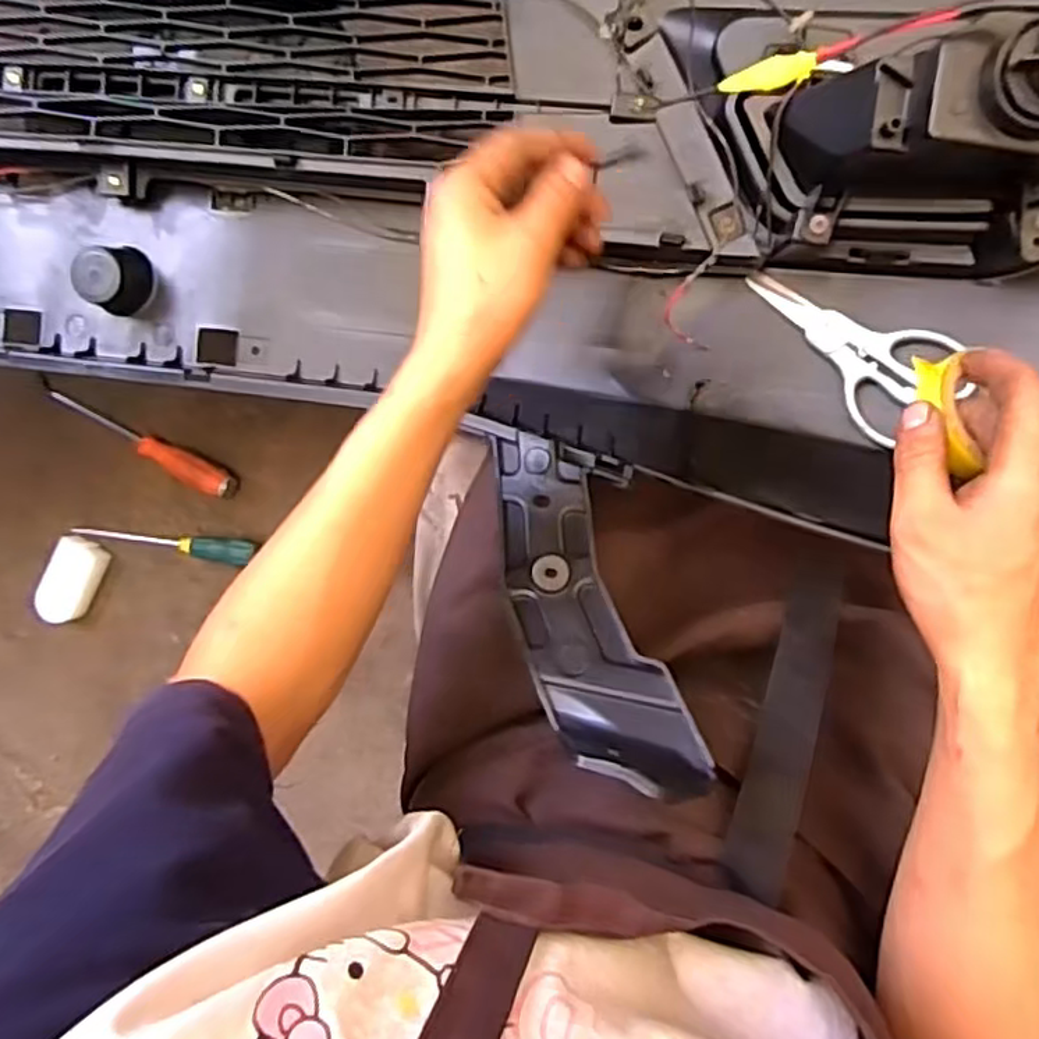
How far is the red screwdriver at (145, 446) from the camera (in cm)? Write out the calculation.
Edges: (47, 394), (237, 487)
True size across the view ≈ 24.7 cm
Size in the image = √((237 − 47)² + (487 − 394)²) = 212 px
Focal length ≈ 810 px
Distance = focal length × true size ÷ size in the image = 810 × 24.7 ÷ 212 = 94.4 cm
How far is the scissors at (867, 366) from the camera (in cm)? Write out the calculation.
Edges: (745, 278), (915, 400)
True size across the view ≈ 13.4 cm
Size in the image = √((915 − 745)² + (400 − 278)²) = 209 px
Distance = focal length × true size ÷ size in the image = 810 × 13.4 ÷ 209 = 51.9 cm
